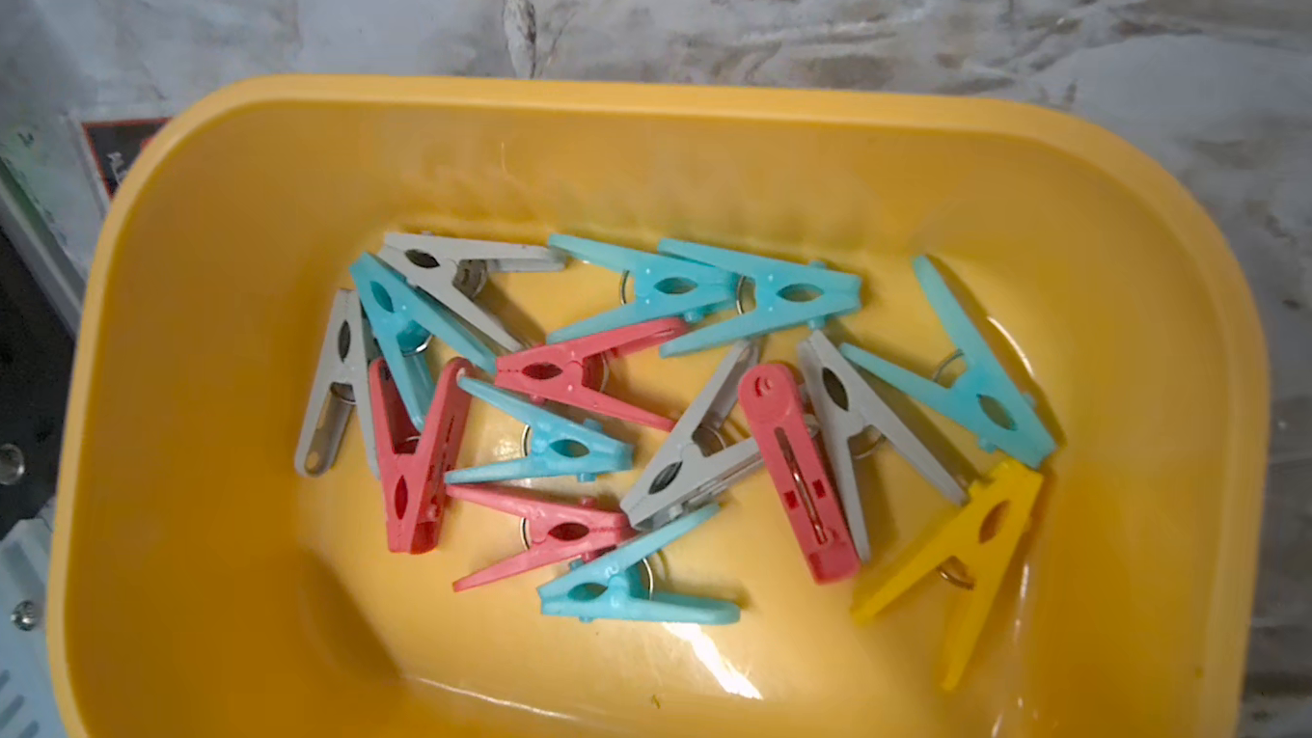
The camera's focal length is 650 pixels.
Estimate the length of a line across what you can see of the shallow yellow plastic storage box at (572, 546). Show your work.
Physical size ≈ 24.2 cm
Edge pixels: (56, 524), (1255, 577)
Size in pixels = √((1255 − 56)² + (577 − 524)²) = 1200 px
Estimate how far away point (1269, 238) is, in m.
0.162
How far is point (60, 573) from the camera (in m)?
0.149
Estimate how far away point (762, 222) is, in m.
0.169
